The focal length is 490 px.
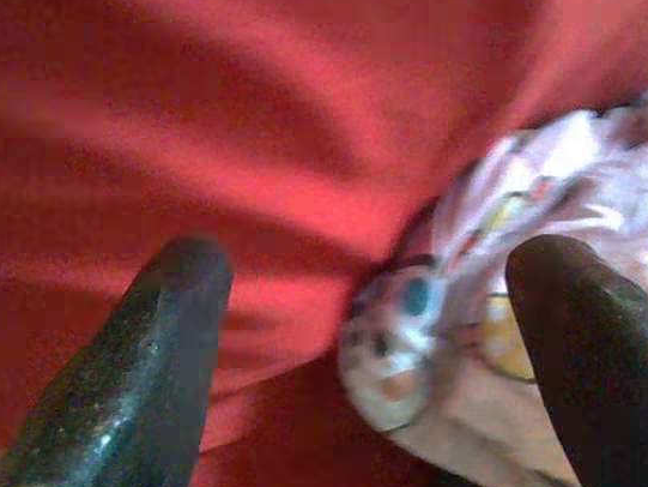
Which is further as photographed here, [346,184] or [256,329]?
[256,329]

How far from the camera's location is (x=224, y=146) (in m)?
0.125

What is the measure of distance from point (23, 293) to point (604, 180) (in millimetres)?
387

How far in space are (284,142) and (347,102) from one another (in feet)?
0.077

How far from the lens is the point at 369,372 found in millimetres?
328

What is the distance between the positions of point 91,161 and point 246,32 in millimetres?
45

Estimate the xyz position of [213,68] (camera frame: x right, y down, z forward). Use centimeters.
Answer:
(-2.4, -3.8, 10.5)

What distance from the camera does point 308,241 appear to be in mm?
203

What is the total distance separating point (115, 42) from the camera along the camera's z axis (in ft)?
0.295

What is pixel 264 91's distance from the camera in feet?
0.389

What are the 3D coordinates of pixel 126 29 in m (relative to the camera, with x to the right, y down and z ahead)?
(-0.037, -0.040, 0.089)

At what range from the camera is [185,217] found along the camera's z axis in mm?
138

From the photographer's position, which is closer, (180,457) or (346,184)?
(180,457)

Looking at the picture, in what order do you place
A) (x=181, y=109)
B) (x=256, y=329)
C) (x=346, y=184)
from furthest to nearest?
(x=256, y=329) → (x=346, y=184) → (x=181, y=109)

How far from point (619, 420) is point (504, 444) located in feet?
0.942

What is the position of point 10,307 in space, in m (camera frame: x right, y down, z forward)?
(-0.089, 0.018, 0.138)

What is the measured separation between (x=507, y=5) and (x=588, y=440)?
5.04 inches

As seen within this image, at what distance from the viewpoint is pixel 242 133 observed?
12.5 cm

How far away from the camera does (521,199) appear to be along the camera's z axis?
353 mm

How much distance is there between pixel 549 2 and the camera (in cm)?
15.6

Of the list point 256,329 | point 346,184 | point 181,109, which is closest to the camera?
point 181,109

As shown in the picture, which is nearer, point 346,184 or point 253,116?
point 253,116
